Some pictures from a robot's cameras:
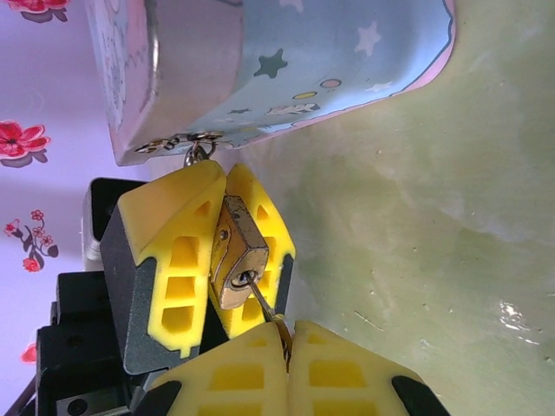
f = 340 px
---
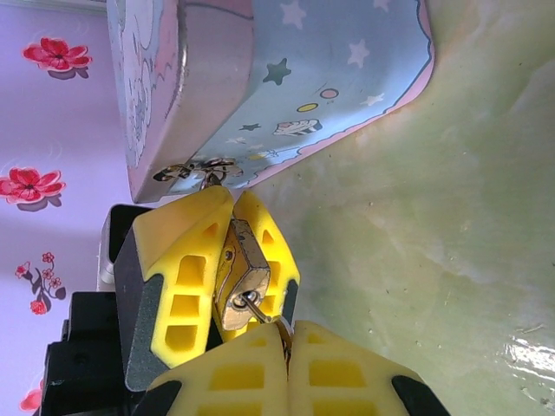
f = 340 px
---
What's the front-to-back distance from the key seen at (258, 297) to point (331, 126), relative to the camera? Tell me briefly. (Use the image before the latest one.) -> Approximately 2.4 cm.
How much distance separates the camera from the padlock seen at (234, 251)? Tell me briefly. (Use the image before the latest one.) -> 10.3 cm.
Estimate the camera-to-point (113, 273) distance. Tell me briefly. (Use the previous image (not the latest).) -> Point (113, 273) sits about 12.2 cm away.
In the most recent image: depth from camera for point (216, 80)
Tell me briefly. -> It's roughly 7.7 cm from the lens.
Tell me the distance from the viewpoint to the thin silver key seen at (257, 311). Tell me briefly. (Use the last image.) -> It's 11.4 cm away.
